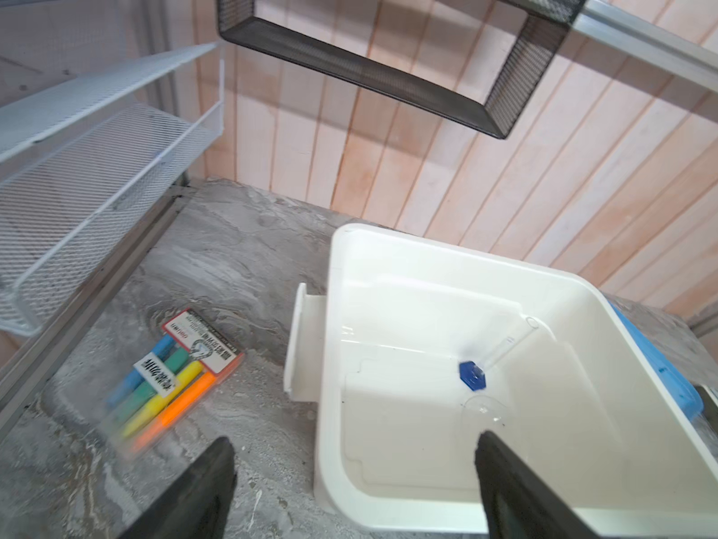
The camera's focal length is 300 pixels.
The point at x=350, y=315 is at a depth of 0.385 m.
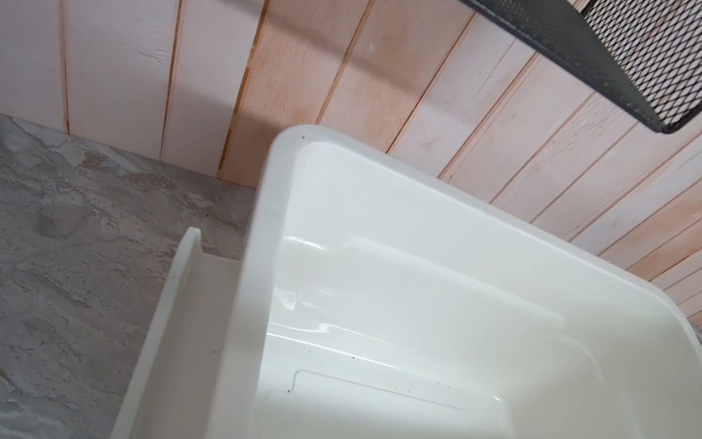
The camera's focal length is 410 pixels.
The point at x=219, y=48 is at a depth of 0.321 m.
